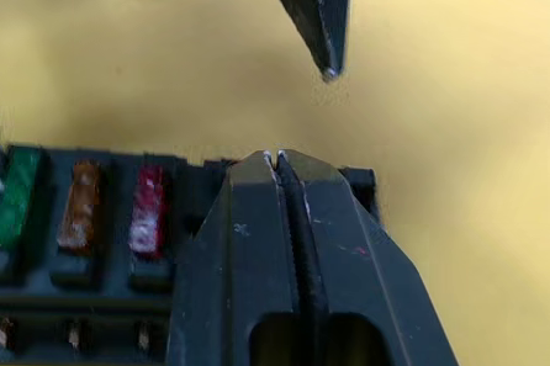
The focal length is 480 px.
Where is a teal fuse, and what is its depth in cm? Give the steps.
Position in the image: (11, 211)
Endpoints: (2, 247), (27, 147)
Apparent size = √((27 - 2)² + (247 - 147)²) = 103 px
True size ≈ 2.3 cm
Distance from the camera = focal length × true size / apparent size = 480 × 2.3 / 103 = 10.7 cm
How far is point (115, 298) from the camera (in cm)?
10.0
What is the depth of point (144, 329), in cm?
10.8
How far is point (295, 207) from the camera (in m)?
0.076
